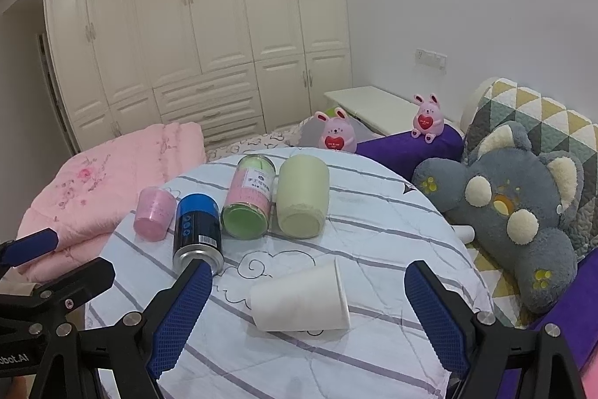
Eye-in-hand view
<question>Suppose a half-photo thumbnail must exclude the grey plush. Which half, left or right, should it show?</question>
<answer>left</answer>
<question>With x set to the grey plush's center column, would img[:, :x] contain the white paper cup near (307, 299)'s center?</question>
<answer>yes</answer>
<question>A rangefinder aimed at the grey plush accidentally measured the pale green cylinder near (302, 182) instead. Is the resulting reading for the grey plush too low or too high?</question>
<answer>too low</answer>
